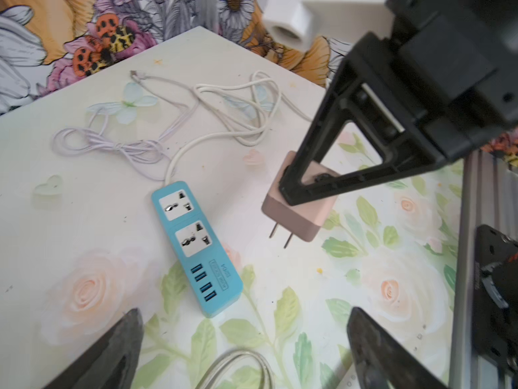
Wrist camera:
If you removed whichever of the blue power strip or the pinkish-beige USB wall adapter is further left in the image, which would remain? Return JSON.
Answer:
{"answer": "the pinkish-beige USB wall adapter"}
Is the claim 'the blue power strip is nearer the camera than the pinkish-beige USB wall adapter' true? Return JSON.
Answer:
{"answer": "no"}
Claim one: the pinkish-beige USB wall adapter sits left of the blue power strip. Claim two: the pinkish-beige USB wall adapter sits right of the blue power strip. Which claim is false, the second claim or the first claim? Return JSON.
Answer:
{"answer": "the first claim"}
